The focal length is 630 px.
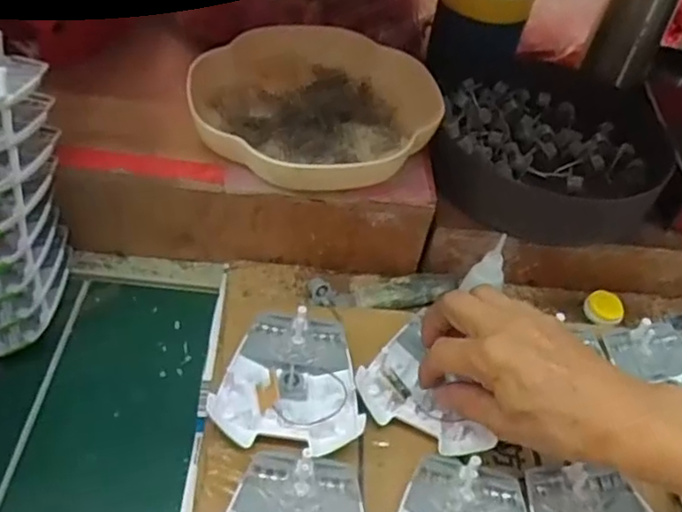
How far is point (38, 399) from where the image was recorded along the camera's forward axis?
1.425ft

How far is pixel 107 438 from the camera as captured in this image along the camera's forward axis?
0.42 meters

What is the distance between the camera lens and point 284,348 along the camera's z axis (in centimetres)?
46.7

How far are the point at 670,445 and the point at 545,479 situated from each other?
116mm

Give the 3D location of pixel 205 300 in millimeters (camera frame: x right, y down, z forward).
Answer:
(-109, 36, 508)

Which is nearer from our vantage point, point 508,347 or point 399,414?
point 508,347

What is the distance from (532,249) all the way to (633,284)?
109mm

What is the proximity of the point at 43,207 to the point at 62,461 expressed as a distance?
6.78 inches

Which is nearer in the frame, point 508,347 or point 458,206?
point 508,347

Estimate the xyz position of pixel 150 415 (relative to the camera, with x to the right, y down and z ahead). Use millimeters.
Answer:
(-132, 111, 437)

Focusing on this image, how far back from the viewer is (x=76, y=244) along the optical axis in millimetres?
510

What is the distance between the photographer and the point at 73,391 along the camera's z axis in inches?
17.46

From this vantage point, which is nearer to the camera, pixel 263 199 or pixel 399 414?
pixel 399 414

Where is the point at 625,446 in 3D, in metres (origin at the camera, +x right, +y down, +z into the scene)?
(0.151, 0.101, 0.335)

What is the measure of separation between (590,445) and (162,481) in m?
0.26

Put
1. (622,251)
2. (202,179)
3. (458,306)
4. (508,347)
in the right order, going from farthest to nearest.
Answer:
(622,251), (202,179), (458,306), (508,347)

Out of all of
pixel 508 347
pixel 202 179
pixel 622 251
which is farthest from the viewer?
pixel 622 251

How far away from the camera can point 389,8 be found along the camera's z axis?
1.917 ft

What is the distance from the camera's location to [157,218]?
0.50 meters

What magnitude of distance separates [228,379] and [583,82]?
454 millimetres

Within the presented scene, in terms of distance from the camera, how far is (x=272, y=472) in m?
0.40

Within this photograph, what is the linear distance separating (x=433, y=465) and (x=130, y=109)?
1.224 feet

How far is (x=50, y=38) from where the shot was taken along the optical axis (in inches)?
21.09
